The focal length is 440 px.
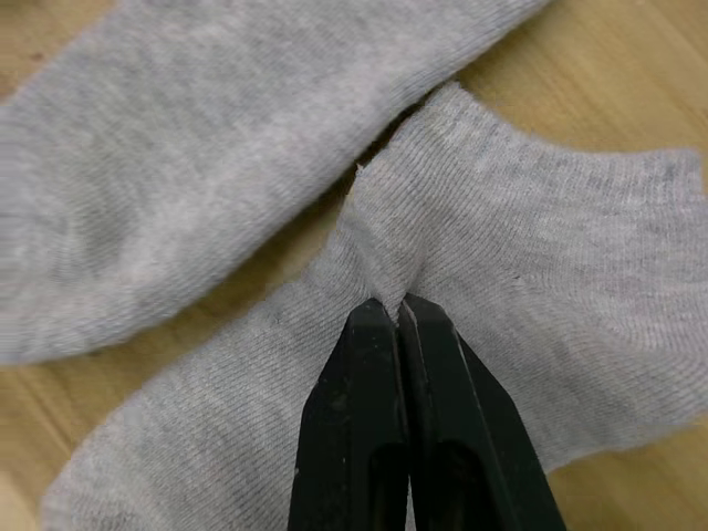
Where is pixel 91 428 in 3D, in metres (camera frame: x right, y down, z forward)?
(-0.066, 0.041, 0.108)

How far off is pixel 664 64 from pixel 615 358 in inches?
3.66

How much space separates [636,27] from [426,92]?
7.5cm

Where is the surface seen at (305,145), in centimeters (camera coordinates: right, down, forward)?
(-1.0, -2.6, 9.4)

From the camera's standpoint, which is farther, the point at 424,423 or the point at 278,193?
the point at 278,193

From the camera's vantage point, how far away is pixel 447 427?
6.1 cm

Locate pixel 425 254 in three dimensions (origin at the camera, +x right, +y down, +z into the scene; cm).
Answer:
(1.6, -0.2, 9.7)

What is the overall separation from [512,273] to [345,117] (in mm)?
52

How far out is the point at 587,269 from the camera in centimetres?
10.0

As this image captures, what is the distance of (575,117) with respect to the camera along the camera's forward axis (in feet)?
0.391

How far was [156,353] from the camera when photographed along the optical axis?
0.107 meters

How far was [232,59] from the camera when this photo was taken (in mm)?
101

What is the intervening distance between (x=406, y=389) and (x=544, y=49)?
0.106m

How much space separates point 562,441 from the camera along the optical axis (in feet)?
0.300

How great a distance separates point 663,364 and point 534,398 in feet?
0.085

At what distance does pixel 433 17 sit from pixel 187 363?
98mm

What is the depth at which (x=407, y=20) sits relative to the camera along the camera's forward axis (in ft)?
0.335

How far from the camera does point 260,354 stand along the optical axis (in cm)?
9.5

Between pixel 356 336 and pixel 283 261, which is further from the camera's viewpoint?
pixel 283 261

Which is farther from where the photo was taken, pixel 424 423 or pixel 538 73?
pixel 538 73

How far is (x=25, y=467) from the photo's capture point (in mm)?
106
